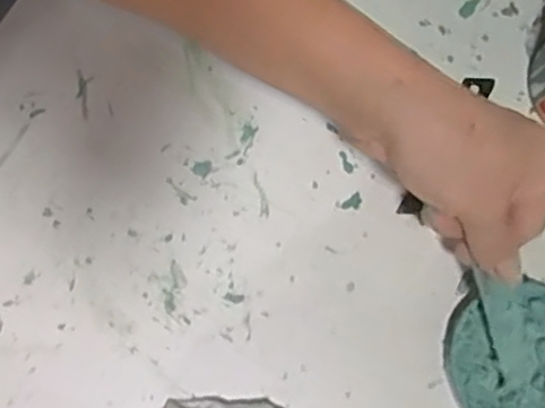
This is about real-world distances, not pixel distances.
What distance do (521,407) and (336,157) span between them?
0.156 meters

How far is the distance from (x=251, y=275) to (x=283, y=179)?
5.7 centimetres

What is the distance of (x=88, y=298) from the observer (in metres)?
0.384

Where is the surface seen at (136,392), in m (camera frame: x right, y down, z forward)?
(-0.071, 0.096, 0.377)

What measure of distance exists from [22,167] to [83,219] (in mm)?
48

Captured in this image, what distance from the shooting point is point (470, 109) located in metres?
0.326

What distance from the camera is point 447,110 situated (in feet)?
1.053

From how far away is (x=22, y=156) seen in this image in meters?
0.398

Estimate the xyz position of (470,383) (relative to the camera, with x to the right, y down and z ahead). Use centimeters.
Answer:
(9.8, 8.8, 38.9)

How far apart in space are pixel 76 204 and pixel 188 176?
6.5 cm

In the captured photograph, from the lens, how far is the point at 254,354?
38.8cm

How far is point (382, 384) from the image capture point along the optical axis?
393 mm

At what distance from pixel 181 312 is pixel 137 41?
162 mm

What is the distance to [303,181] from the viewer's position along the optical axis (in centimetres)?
41.3

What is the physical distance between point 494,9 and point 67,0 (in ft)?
0.878

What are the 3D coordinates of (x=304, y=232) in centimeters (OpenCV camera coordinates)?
(1.7, 1.4, 40.7)

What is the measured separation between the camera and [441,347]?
1.310ft

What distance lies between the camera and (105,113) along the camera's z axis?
1.337ft
